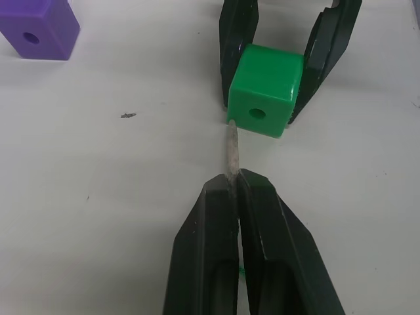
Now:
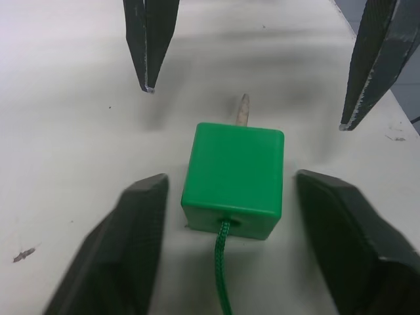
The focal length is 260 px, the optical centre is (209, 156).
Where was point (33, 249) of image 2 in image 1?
[135, 113]
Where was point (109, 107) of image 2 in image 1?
[196, 32]
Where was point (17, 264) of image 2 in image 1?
[122, 120]
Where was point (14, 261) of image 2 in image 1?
[122, 117]
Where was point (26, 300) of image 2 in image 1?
[128, 141]
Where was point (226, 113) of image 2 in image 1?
hidden
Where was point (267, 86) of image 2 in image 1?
hidden
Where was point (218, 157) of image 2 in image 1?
[280, 72]
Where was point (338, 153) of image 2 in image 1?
[368, 103]
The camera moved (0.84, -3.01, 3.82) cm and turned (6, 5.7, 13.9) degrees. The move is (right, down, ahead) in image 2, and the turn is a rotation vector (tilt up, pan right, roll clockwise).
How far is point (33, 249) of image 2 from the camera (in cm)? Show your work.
Same point in image 1: (135, 113)
Lens distortion: small
Corrected for the turn = (135, 113) rotated by (-6, -5.7, -13.9) degrees = (102, 162)
Shift in y = 162 - 249 = -87 px
Pixels from centre = 162 - 156 = 6 px
Depth = (focal length * move down - pixels from centre * move ahead) / shift = (260 * (-3.01) - 6 * 3.82) / (-87) = (-782.6 - 22.92) / (-87) = -805.52 / (-87) = 9.3 cm
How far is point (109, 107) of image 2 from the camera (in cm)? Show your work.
Same point in image 1: (196, 32)
Lens distortion: small
Corrected for the turn = (196, 32) rotated by (-6, -5.7, -13.9) degrees = (146, 72)
Shift in x = 146 - 109 = 37 px
Pixels from centre = 146 - 209 = -63 px
Depth = (focal length * move right - pixels from centre * move ahead) / shift = (260 * 0.84 - (-63) * 3.82) / 37 = (218.4 - (-240.66)) / 37 = 459.06 / 37 = 12.4 cm
